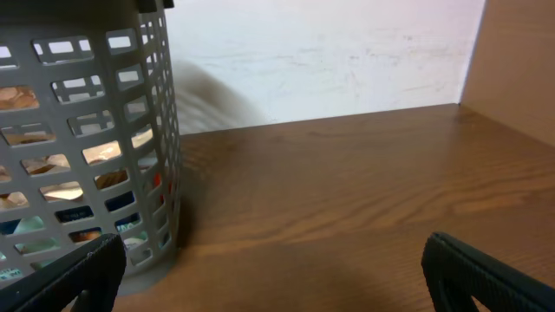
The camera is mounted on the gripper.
### Give the depth of the point at (159, 166) relative to the camera. Measure in inches. Digits only.
9.6

### Does the gap between the lens and the point at (341, 65) exceed 10 inches? True or false?
True

### how far away is the point at (43, 274) from the camera in this shot
Measure in inches. Digits only.
2.6

### the camera and the point at (46, 168) less than 4 inches apart? True or false?
False

### The point at (344, 295) — depth, in inches? Digits only.
10.6

### Would the point at (333, 263) be farther from the viewpoint than the point at (462, 144)? True or false?
False

